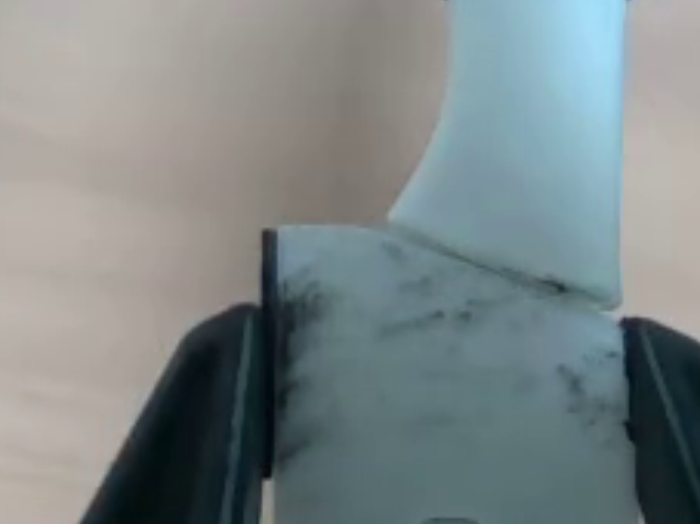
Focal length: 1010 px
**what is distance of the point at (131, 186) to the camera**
roughly 39.0cm

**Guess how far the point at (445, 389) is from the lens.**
roughly 11.6cm

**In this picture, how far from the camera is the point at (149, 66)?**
roughly 41.9cm

